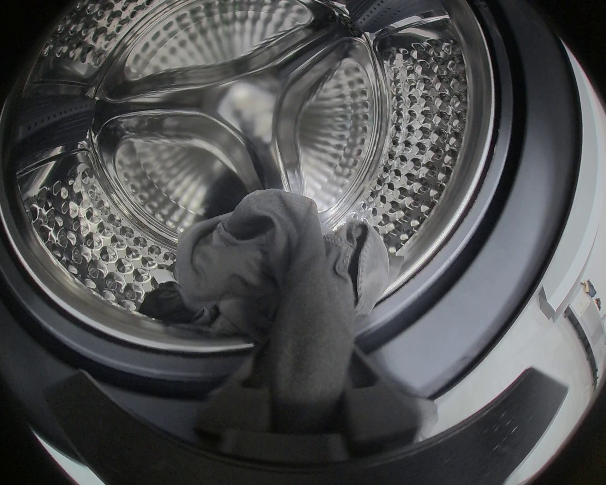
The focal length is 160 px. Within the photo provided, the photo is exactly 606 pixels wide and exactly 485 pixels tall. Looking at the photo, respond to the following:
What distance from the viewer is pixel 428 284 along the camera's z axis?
0.316ft

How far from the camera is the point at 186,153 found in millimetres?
189

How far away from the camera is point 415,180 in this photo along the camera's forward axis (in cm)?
22.3

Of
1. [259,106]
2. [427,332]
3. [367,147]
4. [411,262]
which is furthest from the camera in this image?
[367,147]

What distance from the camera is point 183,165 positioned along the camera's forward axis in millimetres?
199

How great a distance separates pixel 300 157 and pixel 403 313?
0.789ft

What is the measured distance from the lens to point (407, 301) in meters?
0.10

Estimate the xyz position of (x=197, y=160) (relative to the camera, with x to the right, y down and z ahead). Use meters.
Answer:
(-0.155, -0.120, 0.201)

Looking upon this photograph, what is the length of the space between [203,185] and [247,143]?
0.325 ft

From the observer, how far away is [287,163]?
0.765 ft

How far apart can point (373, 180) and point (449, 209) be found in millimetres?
210

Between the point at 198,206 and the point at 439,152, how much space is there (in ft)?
1.29

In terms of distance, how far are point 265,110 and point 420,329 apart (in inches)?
11.09

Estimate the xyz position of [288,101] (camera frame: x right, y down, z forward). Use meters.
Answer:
(-0.020, -0.193, 0.181)

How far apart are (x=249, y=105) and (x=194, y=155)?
10.5 centimetres

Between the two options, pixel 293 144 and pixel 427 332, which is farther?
pixel 293 144

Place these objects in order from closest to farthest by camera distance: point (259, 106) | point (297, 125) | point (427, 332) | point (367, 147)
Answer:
1. point (427, 332)
2. point (259, 106)
3. point (297, 125)
4. point (367, 147)

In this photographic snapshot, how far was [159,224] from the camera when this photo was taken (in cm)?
22.5

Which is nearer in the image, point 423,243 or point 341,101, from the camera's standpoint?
point 423,243

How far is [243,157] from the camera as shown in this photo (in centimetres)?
20.7

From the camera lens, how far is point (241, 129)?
0.609 ft

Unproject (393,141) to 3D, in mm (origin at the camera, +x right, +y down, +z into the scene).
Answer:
(165, -183, 247)

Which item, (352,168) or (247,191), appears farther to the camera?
(352,168)
